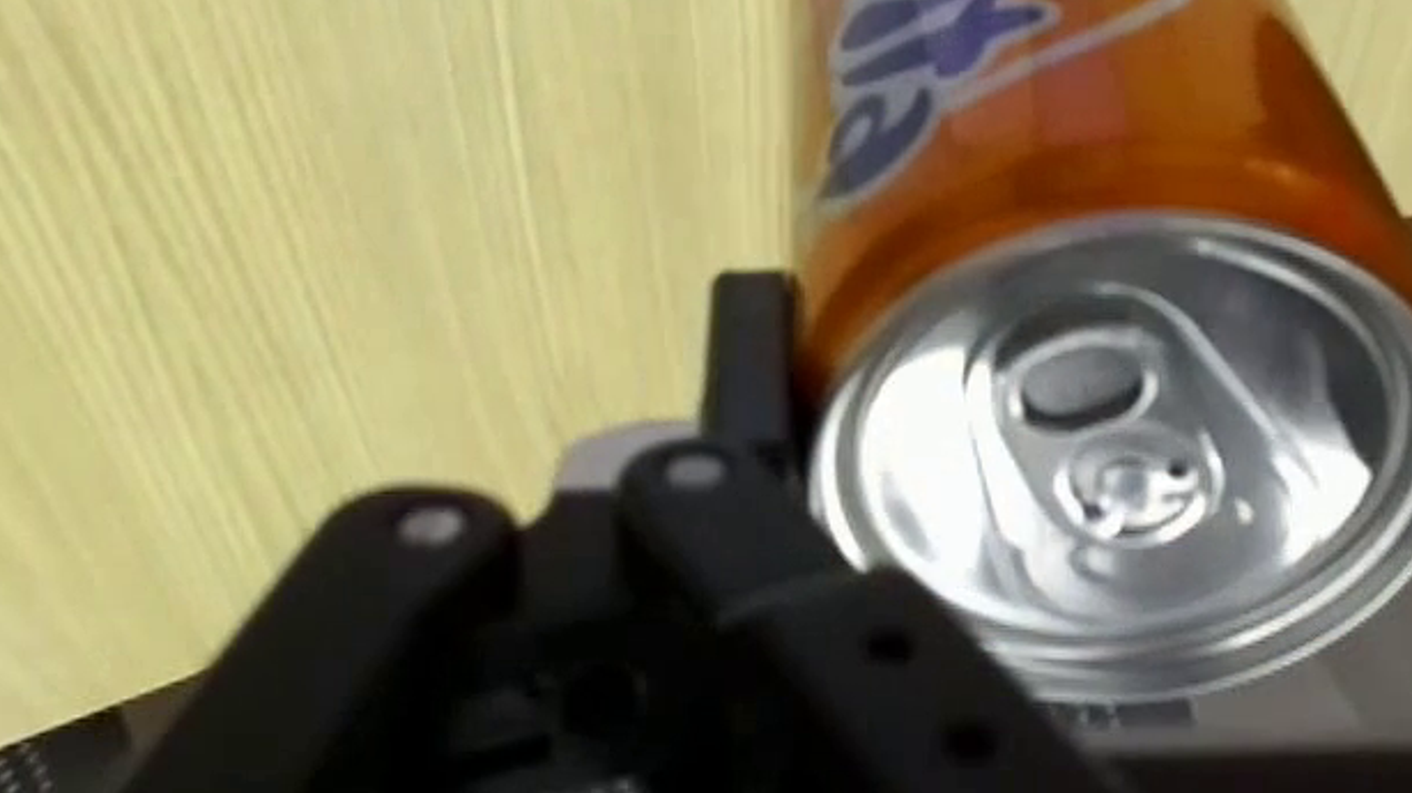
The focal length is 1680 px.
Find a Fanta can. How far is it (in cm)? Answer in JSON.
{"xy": [1118, 345], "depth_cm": 14.0}
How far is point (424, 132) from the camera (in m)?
0.583
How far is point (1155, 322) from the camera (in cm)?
13.8
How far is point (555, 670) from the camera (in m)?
0.115
